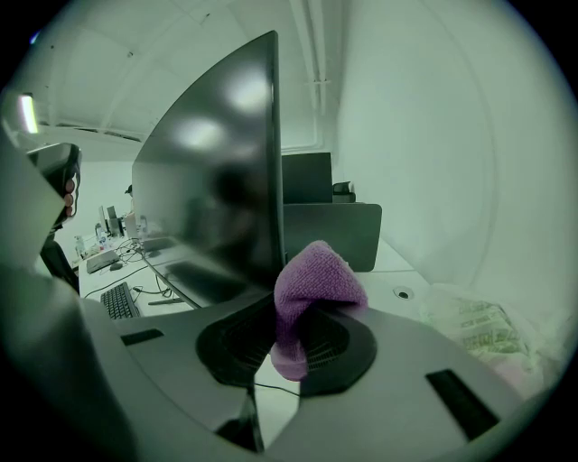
Is the spot at 266,120 nearer the camera than the spot at 349,260, or is it the reverse? Answer in a sentence.
The spot at 266,120 is the nearer one.

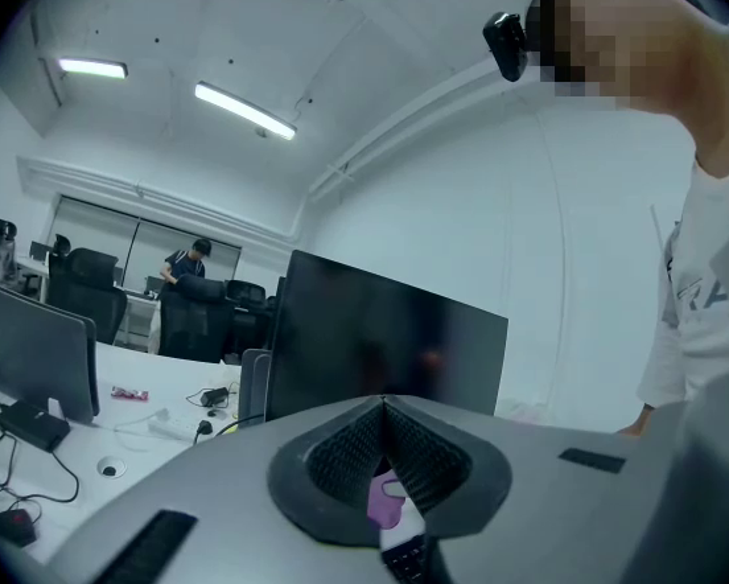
Is the spot at 258,345 nearer the camera than the spot at 317,205, or is it the reverse? Answer in a sentence.
The spot at 258,345 is the nearer one.

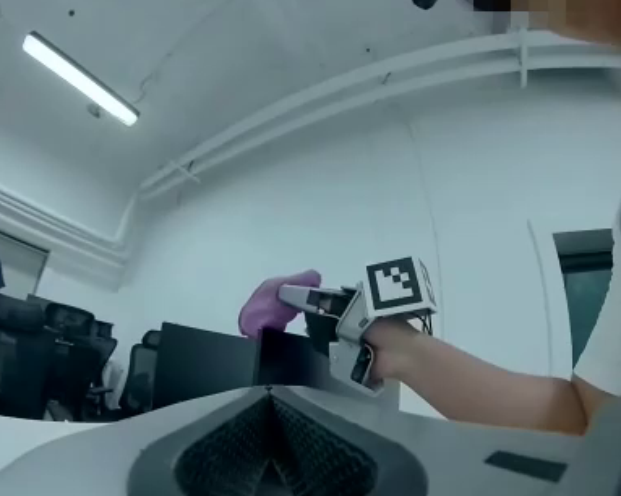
Is the spot at 448,389 nearer the camera than the cloth @ 266,313, or is it the reverse? Answer in a sentence.
The spot at 448,389 is the nearer one.

